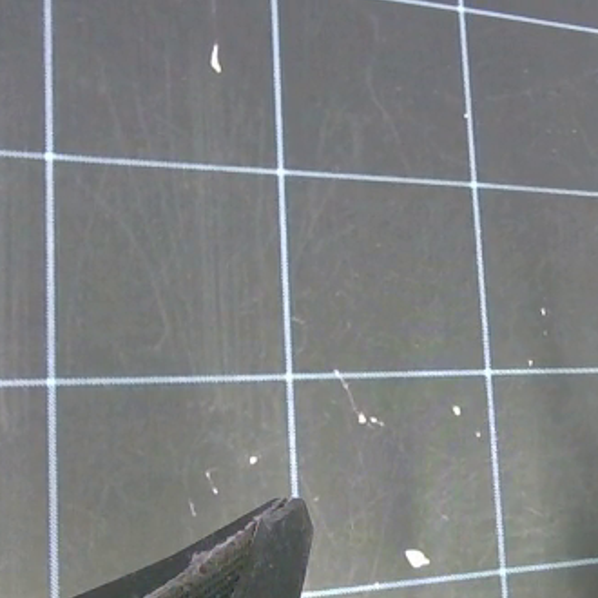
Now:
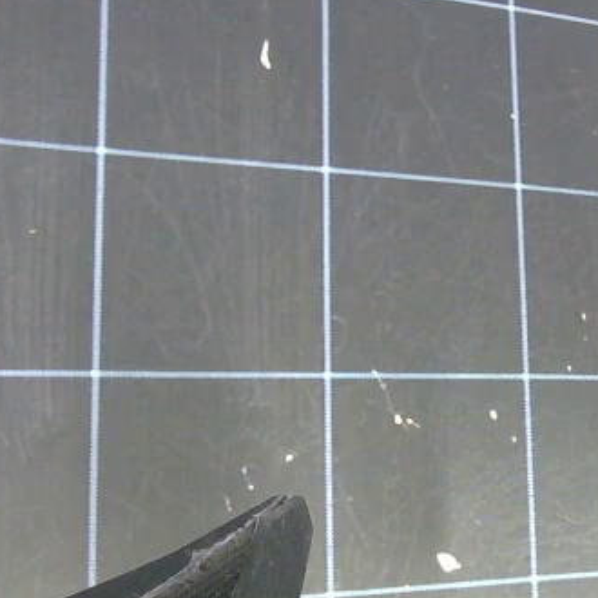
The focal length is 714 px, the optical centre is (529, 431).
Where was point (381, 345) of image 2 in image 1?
[342, 345]
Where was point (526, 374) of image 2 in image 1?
[488, 370]
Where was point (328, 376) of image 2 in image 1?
[290, 377]
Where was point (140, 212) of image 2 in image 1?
[92, 218]
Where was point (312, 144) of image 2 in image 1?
[266, 146]
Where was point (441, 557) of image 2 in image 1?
[409, 553]
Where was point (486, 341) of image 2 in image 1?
[447, 339]
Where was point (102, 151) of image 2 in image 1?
[50, 157]
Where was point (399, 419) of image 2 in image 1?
[363, 418]
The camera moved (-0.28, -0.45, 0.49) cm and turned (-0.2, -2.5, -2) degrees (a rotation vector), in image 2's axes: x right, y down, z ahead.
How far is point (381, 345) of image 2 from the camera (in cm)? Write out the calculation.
Match in image 1: (342, 345)
Lens distortion: small
With the camera's turn undone = (342, 345) rotated by (0.2, 2.5, 2) degrees = (378, 337)
Disparity in y = 337 - 345 = -8 px, too small to triangulate
Estimated depth: about 36.3 cm
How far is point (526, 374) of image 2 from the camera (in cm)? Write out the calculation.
Match in image 1: (488, 370)
Lens distortion: small
With the camera's turn undone = (488, 370) rotated by (0.2, 2.5, 2) degrees = (521, 367)
Disparity in y = 367 - 374 = -7 px, too small to triangulate
Estimated depth: about 38.5 cm
